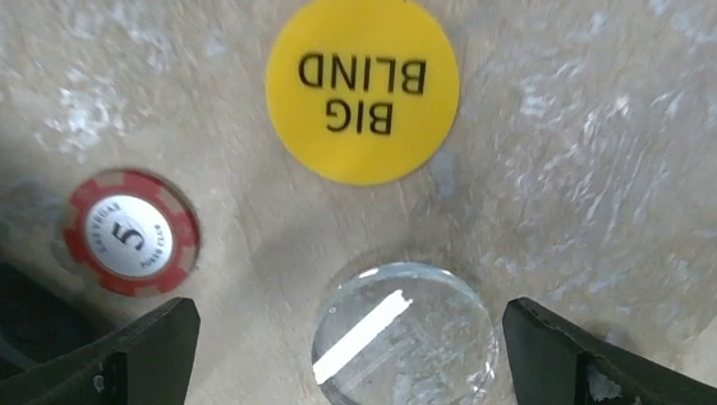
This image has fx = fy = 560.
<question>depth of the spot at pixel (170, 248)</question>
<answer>16.5 cm</answer>
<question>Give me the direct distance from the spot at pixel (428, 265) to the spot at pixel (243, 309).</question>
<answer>6.0 cm</answer>
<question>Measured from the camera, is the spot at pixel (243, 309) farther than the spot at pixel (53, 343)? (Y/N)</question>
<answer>Y</answer>
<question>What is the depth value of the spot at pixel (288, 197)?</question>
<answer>16.1 cm</answer>
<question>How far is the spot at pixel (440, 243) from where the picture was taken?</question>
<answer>16.4 cm</answer>
